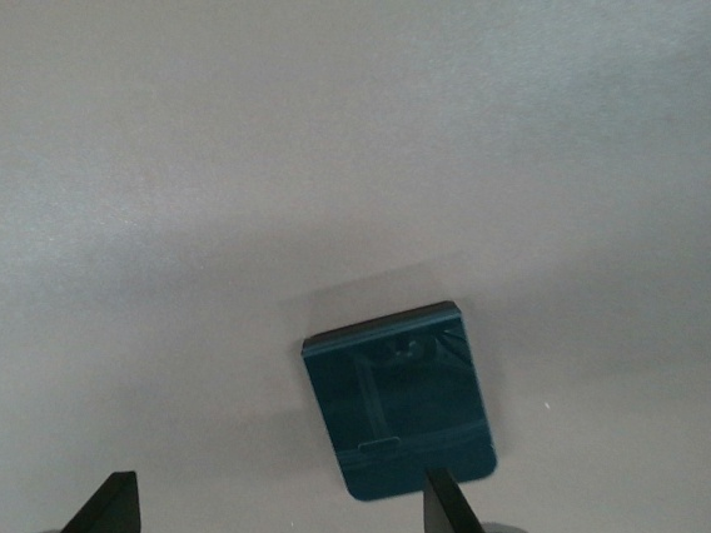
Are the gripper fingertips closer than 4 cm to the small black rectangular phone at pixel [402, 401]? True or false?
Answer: false
